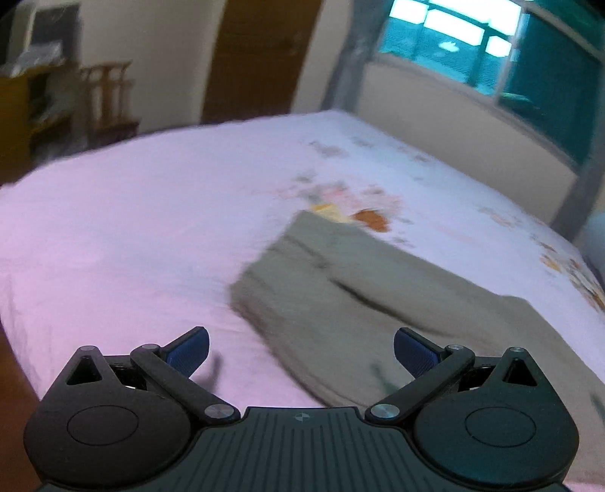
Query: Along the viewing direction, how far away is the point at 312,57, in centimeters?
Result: 149.6 cm
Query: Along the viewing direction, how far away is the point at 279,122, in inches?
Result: 29.4 in
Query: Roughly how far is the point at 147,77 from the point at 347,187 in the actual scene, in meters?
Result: 1.913 m
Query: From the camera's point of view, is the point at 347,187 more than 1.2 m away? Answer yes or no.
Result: No
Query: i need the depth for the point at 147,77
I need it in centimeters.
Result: 144.0 cm
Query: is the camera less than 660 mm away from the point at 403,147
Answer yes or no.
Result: No
